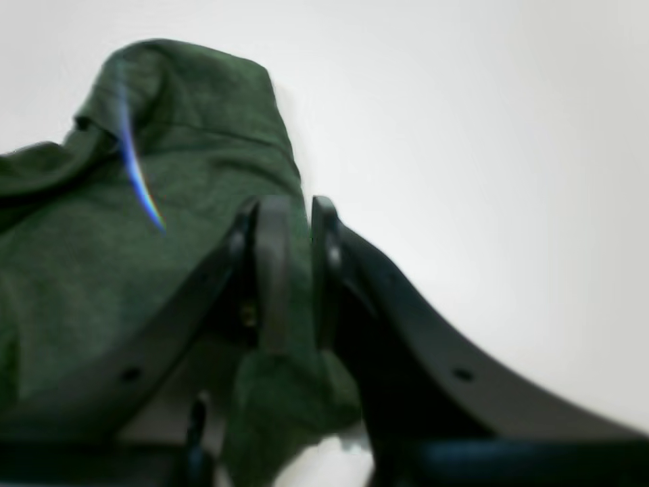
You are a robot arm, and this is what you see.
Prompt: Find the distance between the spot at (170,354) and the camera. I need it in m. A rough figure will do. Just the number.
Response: 0.06

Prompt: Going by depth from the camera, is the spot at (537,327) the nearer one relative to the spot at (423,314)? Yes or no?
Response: no

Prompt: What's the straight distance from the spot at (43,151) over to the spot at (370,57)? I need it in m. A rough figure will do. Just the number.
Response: 0.17

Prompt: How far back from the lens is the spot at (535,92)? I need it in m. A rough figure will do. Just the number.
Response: 0.20

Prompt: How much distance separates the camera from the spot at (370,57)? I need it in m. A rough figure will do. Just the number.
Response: 0.20

